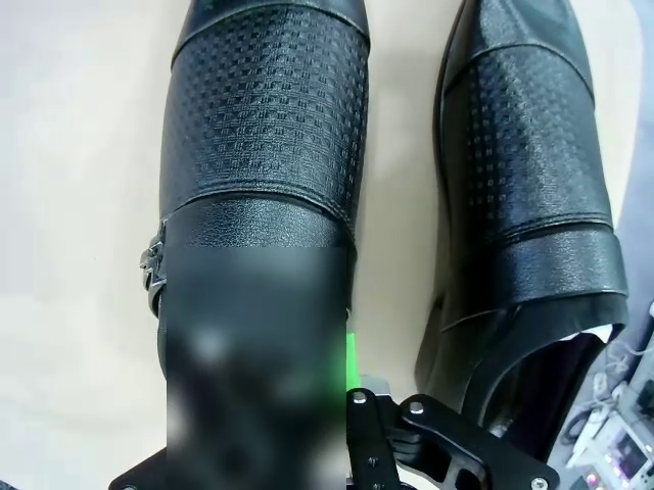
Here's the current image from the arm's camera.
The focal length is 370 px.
Can you tell how far the surface at 505,149 is from the camera?
around 12.3 centimetres
Is the separation between the surface at 556,165 and the camera under 5 centimetres? (yes/no)
no
Is distance camera to the surface at 233,449 smaller than 4.7 centimetres? (yes/no)
no
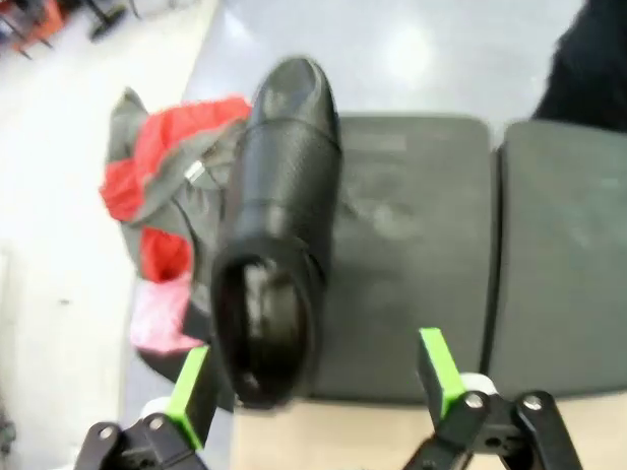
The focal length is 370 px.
Can you tell how far the surface at 460,326 is from the camera?
around 28.2 centimetres
Is the separation between the surface at 605,227 and the camera under 39 centimetres? (yes/no)
yes
Is distance camera to the surface at 53,214 smaller than 90 centimetres? (yes/no)
no
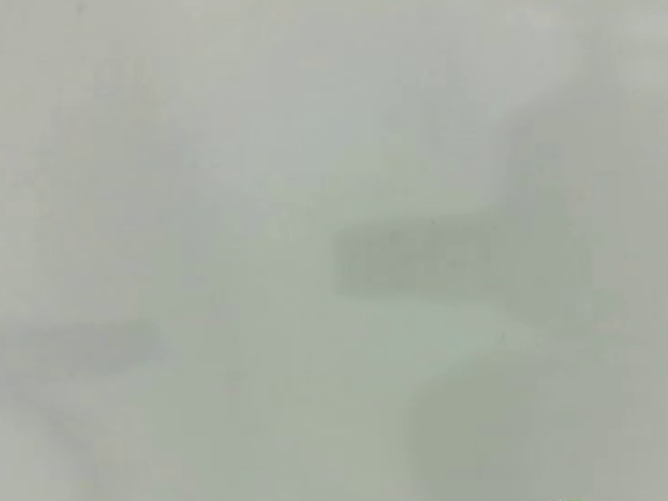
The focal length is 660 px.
Can you tell how far the surface at 333,296 is from the camera?
around 30.1 centimetres
Is the separation between the surface at 601,199 and the camera under 60 centimetres? (yes/no)
yes
Is distance camera to the surface at 391,6 smaller than 12 centimetres? (yes/no)
no
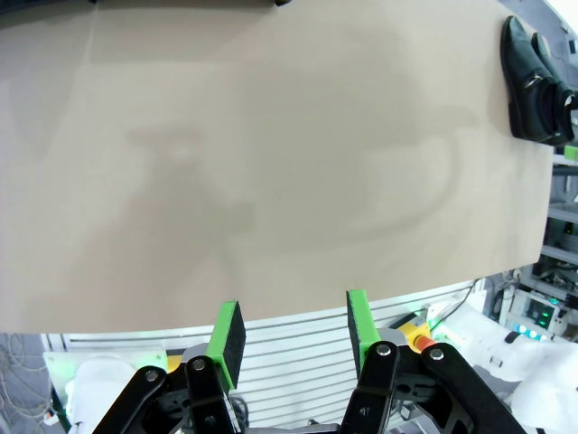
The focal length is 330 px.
Can you tell how far the surface at 107,210 is from the camera?
around 33.2 centimetres
Is the separation between the surface at 167,166 and the camera under 18 centimetres? (yes/no)
no
Is distance camera to the surface at 275,398 smaller than 90 centimetres? (yes/no)
yes
